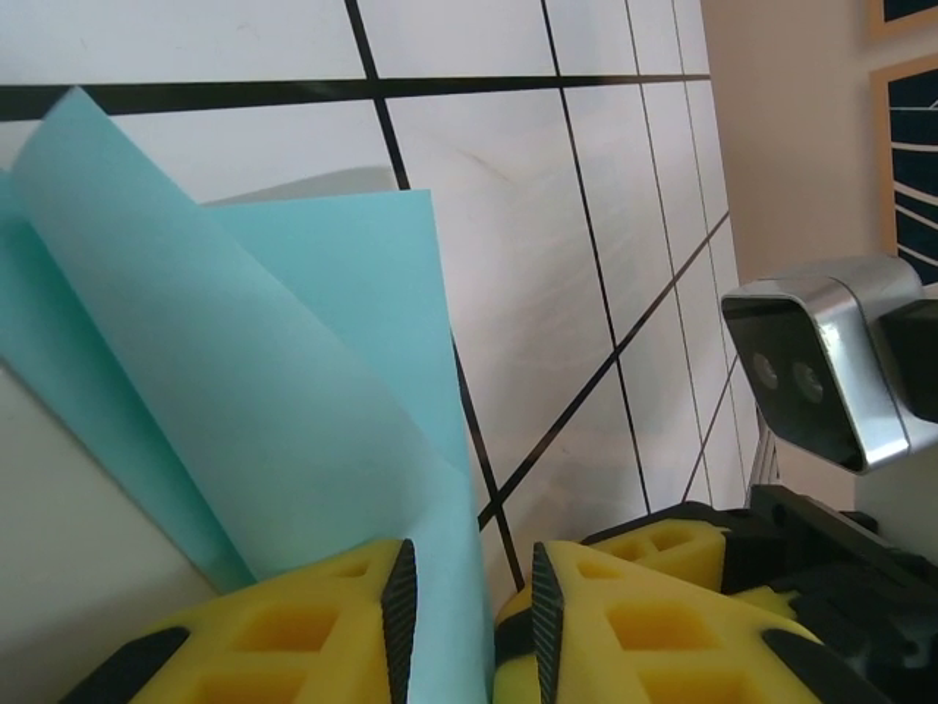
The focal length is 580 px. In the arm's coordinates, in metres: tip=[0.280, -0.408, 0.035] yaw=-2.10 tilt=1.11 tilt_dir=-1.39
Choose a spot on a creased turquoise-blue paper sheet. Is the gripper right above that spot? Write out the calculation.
Creased turquoise-blue paper sheet: pixel (295, 436)
Where the gripper would land: (358, 551)
Gap right in the image ≈ -0.022 m
Gap up in the image ≈ 0.020 m
Image right, in the arm's axes = (cos(yaw), sin(yaw)) = (cos(-2.10), sin(-2.10)) = (-0.505, -0.863)
Image up, in the arm's axes = (-sin(yaw), cos(yaw)) = (0.863, -0.505)
Move = gap right · image right + gap up · image up = -0.022 · (-0.505, -0.863) + 0.020 · (0.863, -0.505) = (0.028, 0.009) m
New position = tip + move = (0.280, -0.408) + (0.028, 0.009) = (0.308, -0.399) m
Length of the move = √(0.028² + 0.009²) = 0.029 m
Lined up (within 0.02 m)? 0.029 ≥ 0.02, so no
